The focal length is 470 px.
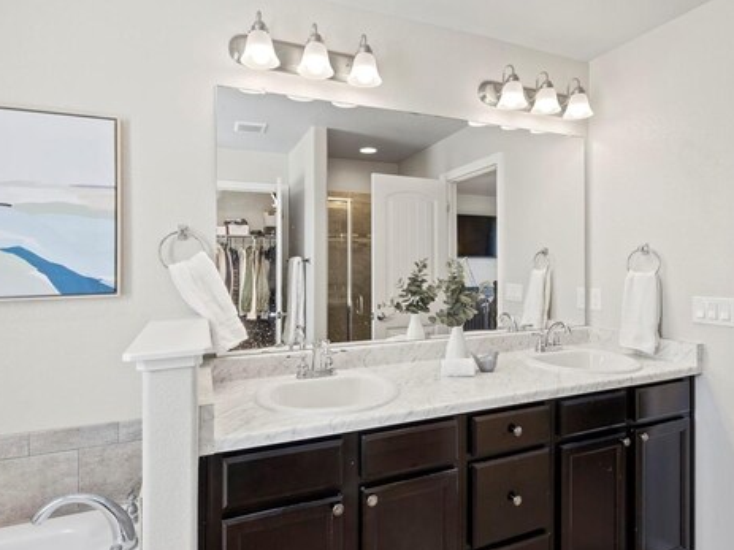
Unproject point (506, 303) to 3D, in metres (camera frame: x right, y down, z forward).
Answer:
(0.73, 0.15, 2.41)

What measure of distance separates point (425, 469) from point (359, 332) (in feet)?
2.40

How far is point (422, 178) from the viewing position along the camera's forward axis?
2200mm

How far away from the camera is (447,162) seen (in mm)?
2244

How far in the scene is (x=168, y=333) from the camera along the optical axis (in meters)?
1.37

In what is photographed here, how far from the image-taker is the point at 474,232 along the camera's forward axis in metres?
2.32

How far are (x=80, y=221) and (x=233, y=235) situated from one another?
20.0 inches

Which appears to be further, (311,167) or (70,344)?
(311,167)

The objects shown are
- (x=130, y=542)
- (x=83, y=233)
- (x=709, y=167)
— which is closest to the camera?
(x=130, y=542)

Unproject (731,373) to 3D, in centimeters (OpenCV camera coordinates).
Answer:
(151, 41, 186)

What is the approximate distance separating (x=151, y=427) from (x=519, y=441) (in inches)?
46.8

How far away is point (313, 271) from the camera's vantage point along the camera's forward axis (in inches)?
79.6

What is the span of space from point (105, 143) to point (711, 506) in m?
2.81

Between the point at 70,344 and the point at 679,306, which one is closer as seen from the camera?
the point at 70,344

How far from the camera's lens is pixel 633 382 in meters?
1.83

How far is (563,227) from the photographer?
8.24 feet

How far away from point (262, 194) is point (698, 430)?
7.03 ft

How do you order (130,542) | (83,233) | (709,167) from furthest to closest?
(709,167) > (83,233) > (130,542)

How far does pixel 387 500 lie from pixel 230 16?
1.84 meters

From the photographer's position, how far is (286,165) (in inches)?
77.9

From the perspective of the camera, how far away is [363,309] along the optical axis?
2.09 meters

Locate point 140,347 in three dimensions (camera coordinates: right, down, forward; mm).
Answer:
(-535, 174, 1122)

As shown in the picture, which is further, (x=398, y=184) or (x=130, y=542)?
(x=398, y=184)
